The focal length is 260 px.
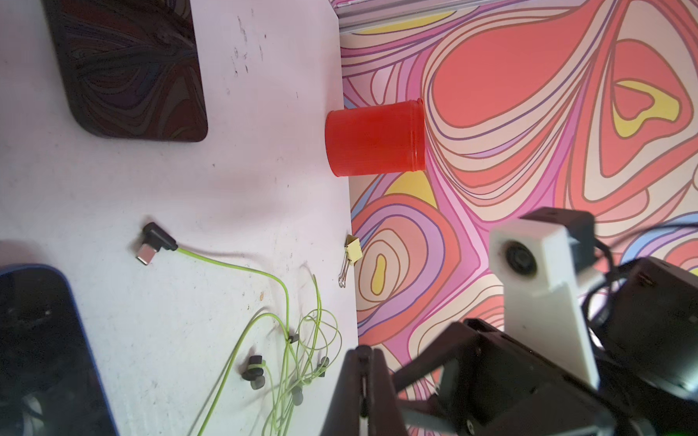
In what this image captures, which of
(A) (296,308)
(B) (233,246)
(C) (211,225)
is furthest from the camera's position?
(A) (296,308)

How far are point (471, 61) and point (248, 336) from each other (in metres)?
0.570

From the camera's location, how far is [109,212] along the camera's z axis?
135 mm

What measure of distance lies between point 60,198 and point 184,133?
0.069 metres

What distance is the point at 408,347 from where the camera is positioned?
2.016 feet

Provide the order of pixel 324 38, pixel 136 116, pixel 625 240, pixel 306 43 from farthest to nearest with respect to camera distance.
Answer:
pixel 625 240 → pixel 324 38 → pixel 306 43 → pixel 136 116

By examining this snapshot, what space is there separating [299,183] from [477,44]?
44.4cm

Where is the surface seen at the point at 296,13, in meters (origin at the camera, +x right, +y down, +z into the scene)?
(-0.065, -0.240, 0.331)

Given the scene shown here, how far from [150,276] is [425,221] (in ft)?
1.628

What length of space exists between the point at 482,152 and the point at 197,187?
0.508 metres

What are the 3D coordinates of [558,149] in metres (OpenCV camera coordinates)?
(0.397, -0.122, 0.478)

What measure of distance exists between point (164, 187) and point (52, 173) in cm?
4.9

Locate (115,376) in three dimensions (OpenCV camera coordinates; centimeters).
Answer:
(-11.8, 7.5, 13.7)

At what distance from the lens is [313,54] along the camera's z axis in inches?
14.98

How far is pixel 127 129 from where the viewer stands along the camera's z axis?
13.8cm

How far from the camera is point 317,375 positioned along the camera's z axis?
35.6 cm

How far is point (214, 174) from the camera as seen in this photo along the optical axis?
19.9 cm

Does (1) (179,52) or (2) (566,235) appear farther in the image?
(1) (179,52)

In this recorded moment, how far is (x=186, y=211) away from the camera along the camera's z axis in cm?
17.7

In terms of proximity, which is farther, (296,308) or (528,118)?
(528,118)

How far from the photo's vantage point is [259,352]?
0.247 metres

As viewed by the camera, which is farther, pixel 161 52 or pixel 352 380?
pixel 161 52

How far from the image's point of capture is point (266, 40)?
26.8 cm
